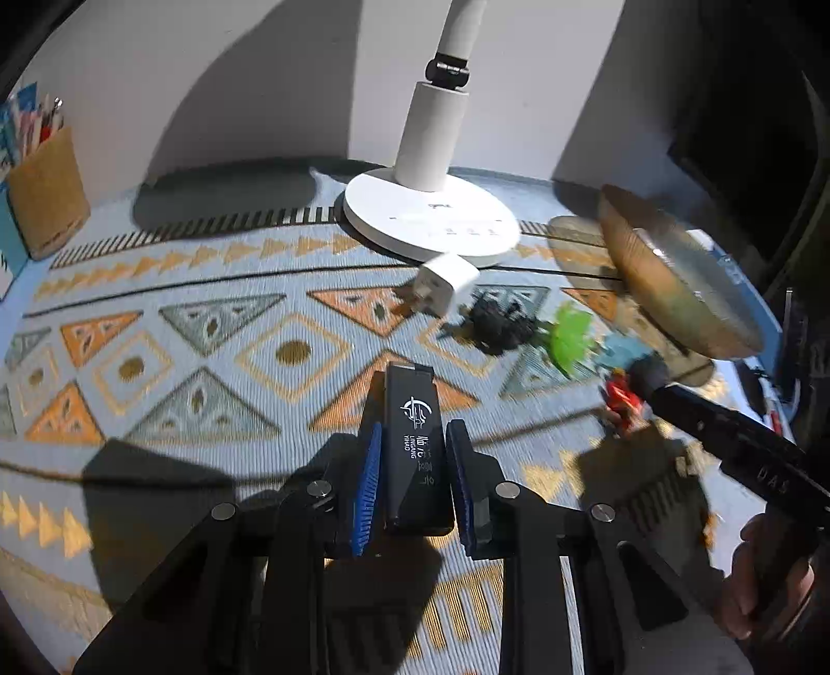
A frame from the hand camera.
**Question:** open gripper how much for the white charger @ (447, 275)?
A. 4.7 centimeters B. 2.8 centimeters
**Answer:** B

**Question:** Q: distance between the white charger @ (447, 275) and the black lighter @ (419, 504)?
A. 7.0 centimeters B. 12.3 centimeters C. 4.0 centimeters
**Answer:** B

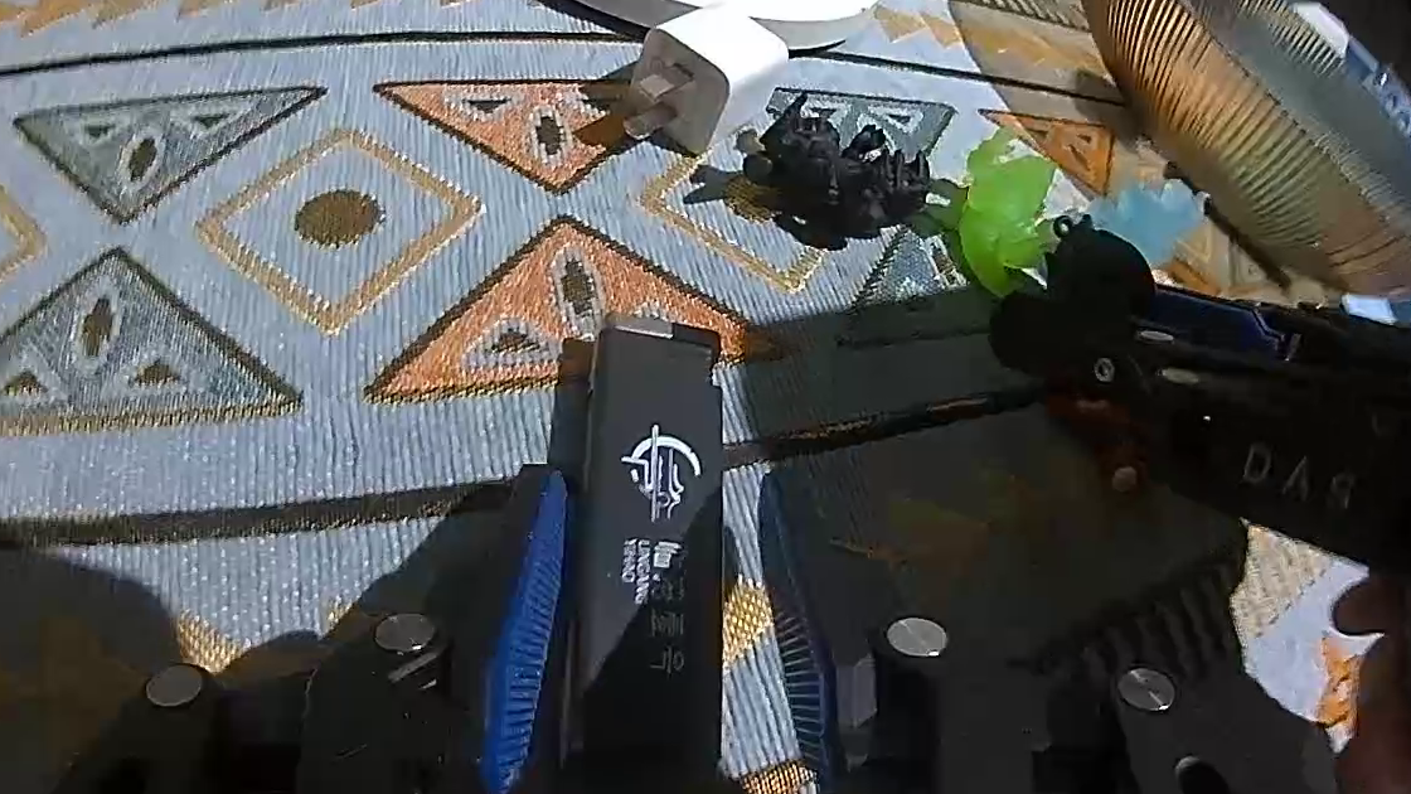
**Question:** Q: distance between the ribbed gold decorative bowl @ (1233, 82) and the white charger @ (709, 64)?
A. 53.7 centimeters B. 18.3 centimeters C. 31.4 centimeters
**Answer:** B

